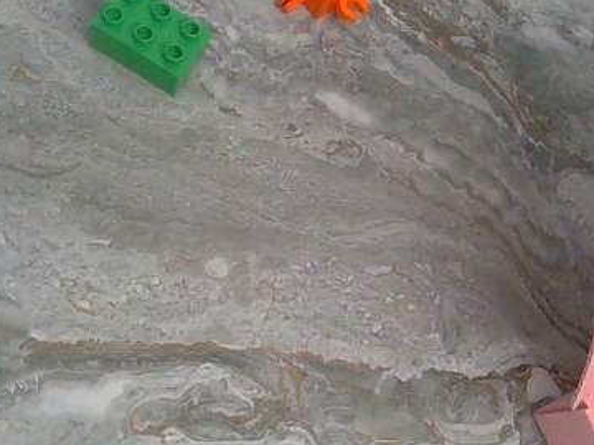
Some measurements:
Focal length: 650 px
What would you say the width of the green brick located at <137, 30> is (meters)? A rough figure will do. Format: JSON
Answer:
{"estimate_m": 0.05}
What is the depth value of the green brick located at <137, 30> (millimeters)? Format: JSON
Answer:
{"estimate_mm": 303}
